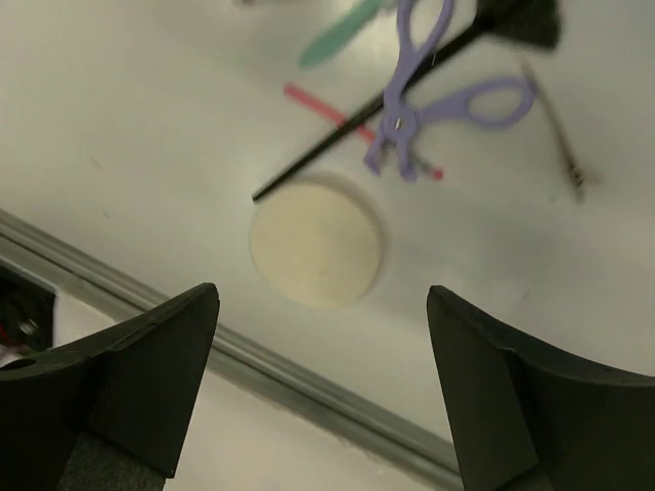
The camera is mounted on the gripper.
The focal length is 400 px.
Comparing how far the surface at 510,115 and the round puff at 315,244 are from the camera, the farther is the round puff at 315,244.
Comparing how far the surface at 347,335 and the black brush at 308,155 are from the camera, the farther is the surface at 347,335.
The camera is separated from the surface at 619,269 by twenty-three centimetres.
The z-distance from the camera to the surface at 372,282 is twenty-seven centimetres.
